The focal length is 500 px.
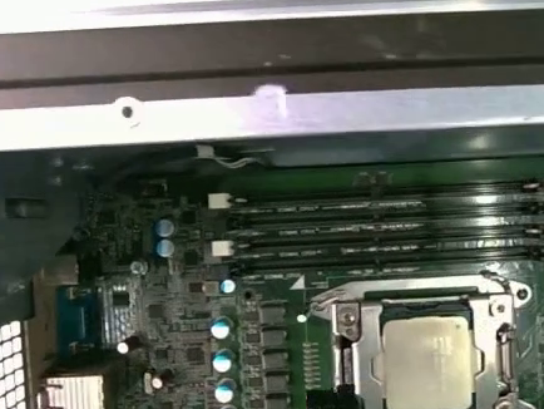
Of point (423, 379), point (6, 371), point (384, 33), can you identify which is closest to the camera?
point (384, 33)

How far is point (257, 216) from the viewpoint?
0.226m

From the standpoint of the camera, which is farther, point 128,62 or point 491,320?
point 491,320

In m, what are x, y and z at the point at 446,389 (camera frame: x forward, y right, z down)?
(0.215, 0.078, 0.083)

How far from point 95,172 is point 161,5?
0.380 feet

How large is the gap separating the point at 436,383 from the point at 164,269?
0.436 ft

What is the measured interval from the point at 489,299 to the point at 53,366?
191mm

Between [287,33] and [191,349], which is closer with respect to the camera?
[287,33]

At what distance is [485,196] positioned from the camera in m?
0.222

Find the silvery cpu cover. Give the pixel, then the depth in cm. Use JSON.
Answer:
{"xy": [364, 353], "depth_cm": 21.8}

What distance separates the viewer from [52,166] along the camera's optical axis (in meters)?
0.162

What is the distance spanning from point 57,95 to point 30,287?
0.144 metres

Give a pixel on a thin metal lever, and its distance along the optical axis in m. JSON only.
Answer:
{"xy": [406, 284], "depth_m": 0.223}

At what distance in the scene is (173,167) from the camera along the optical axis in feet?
0.717

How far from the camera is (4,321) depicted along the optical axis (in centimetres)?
18.5

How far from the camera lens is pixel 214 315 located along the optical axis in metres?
0.229

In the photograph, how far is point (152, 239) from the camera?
230mm

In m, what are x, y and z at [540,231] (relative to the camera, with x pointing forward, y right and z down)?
(0.215, 0.121, 0.012)

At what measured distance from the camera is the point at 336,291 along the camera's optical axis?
22.5cm
